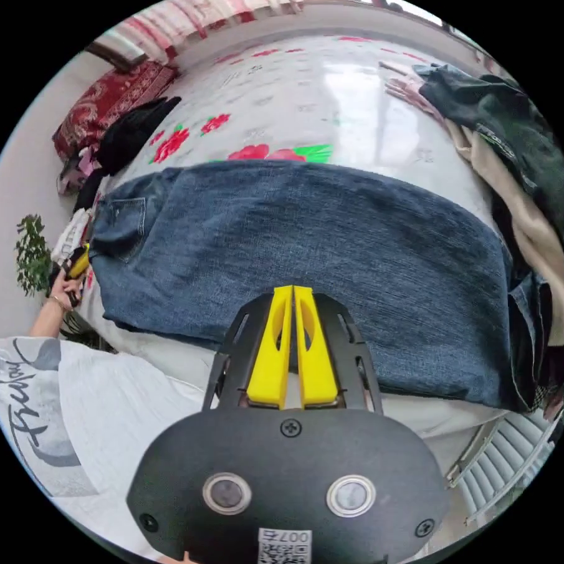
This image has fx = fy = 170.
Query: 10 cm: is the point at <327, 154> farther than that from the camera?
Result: Yes.
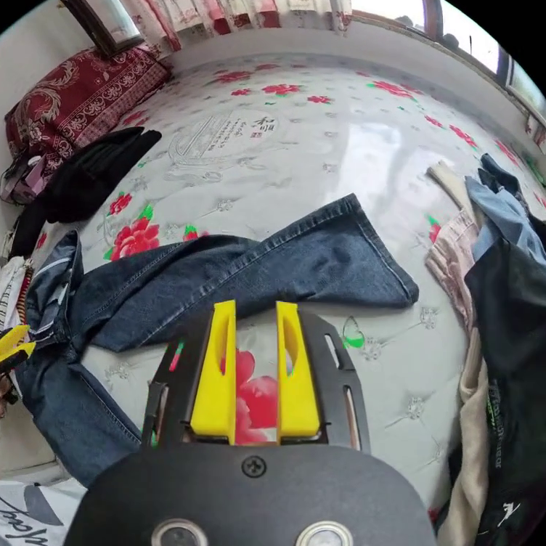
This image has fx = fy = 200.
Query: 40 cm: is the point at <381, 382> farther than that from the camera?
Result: No.
